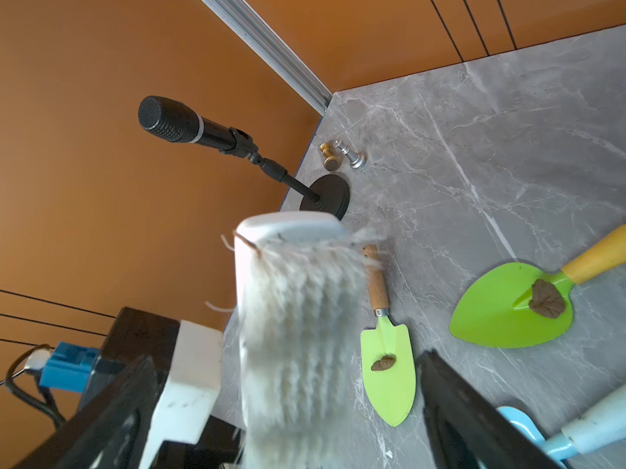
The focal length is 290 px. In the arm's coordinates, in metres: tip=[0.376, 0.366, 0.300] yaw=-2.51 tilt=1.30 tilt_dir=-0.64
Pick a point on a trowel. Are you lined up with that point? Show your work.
Trowel: pixel (389, 373)
Where the gripper would land, going straight down: (289, 370)
Gap right in the picture ≈ -0.114 m (measured in the arm's xy plane; from this camera angle, the point appears right of the landing spot)
Gap up in the picture ≈ 0.058 m
Picture right, in the arm's axes = (cos(yaw), sin(yaw)) = (cos(-2.51), sin(-2.51)) = (-0.807, -0.590)
Picture up, in the arm's axes = (-sin(yaw), cos(yaw)) = (0.590, -0.807)
Move = gap right × picture right + gap up × picture up = -0.114 × (-0.807, -0.590) + 0.058 × (0.590, -0.807) = (0.126, 0.020) m
Goal = tip + move = (0.376, 0.366) + (0.126, 0.020) = (0.502, 0.386) m
Distance to move = √(0.126² + 0.020²) = 0.128 m
Lined up (within 0.02 m)? 0.128 ≥ 0.02, so no
